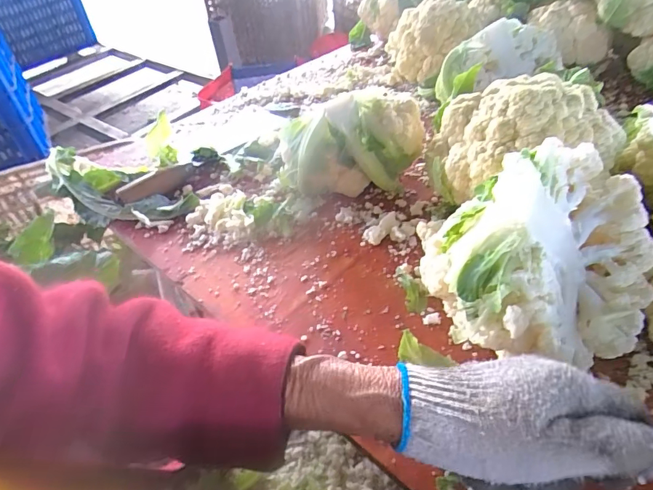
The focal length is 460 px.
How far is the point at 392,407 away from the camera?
0.243m

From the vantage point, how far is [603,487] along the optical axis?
11.18 inches

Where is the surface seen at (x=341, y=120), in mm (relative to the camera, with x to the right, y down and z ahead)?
(15, -124, 455)

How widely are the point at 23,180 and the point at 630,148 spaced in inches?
35.86

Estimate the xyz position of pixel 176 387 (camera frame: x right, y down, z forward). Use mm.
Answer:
(-90, 85, 276)

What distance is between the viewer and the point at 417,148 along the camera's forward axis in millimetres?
471

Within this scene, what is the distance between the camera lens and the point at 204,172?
0.596 m

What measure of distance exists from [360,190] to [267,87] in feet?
1.186

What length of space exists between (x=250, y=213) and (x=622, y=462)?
38.0 centimetres

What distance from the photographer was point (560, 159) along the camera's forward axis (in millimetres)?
329

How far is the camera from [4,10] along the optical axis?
4.632 feet

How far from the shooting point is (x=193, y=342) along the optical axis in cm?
28.4

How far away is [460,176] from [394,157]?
2.99 inches

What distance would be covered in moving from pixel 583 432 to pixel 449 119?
0.299 metres

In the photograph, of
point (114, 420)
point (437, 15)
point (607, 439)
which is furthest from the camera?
point (437, 15)

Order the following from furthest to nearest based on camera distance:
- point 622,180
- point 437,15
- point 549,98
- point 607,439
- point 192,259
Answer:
point 437,15 > point 192,259 > point 549,98 > point 622,180 > point 607,439

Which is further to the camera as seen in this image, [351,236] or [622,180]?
[351,236]

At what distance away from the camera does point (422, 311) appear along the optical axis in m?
0.392

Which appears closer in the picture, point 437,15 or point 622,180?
point 622,180

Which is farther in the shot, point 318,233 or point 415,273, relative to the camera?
point 318,233

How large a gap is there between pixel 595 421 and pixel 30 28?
1.914 metres

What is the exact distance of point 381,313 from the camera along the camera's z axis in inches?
15.67

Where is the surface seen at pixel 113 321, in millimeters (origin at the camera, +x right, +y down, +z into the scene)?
(-133, 48, 288)
